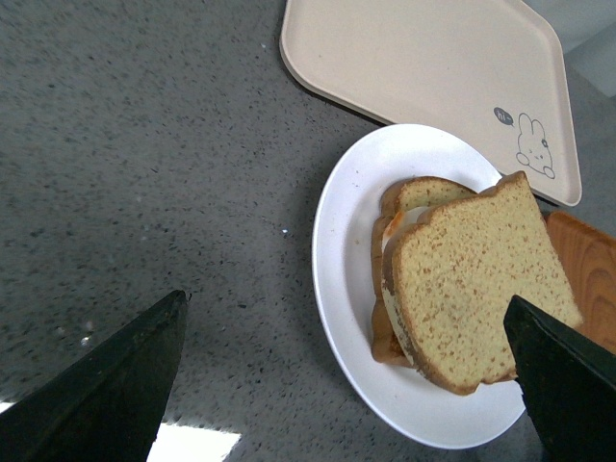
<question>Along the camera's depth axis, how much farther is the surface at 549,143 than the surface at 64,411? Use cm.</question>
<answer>approximately 38.6 cm</answer>
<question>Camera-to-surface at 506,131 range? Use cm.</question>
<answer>approximately 40.8 cm</answer>
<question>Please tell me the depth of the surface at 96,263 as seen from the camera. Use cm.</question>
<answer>approximately 19.0 cm</answer>
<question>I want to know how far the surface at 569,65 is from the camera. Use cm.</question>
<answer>approximately 54.5 cm</answer>
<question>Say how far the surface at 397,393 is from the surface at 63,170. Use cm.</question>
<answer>approximately 22.2 cm</answer>
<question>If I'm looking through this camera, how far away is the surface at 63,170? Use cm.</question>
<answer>approximately 19.3 cm</answer>
